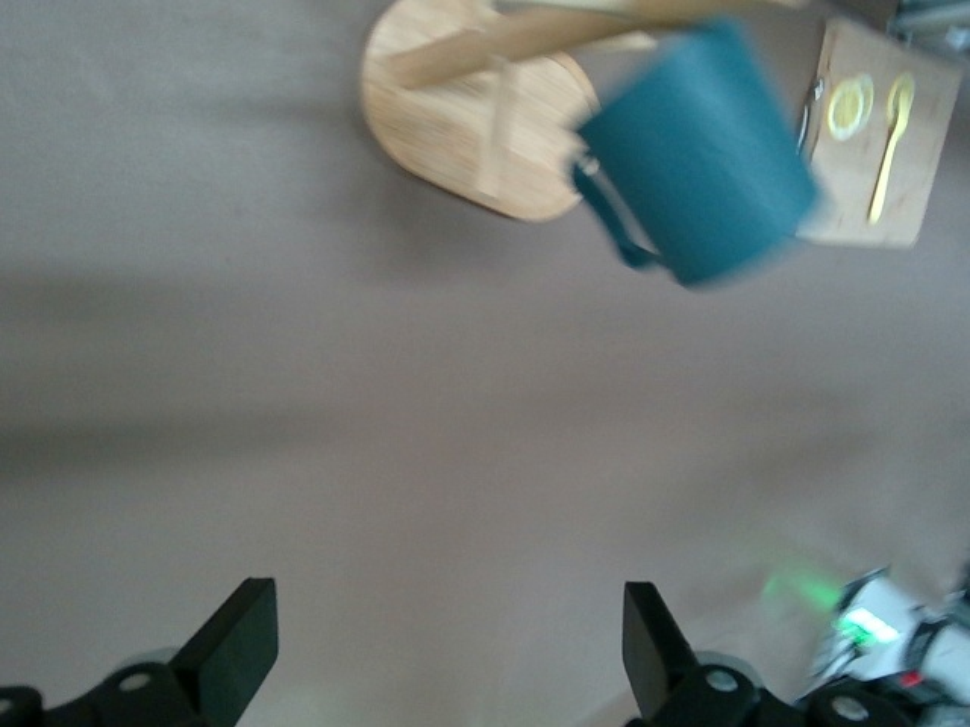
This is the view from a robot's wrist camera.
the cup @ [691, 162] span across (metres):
0.093
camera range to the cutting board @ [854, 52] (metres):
0.663
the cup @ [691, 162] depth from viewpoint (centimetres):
23.8
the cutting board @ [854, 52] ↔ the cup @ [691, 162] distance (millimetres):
607
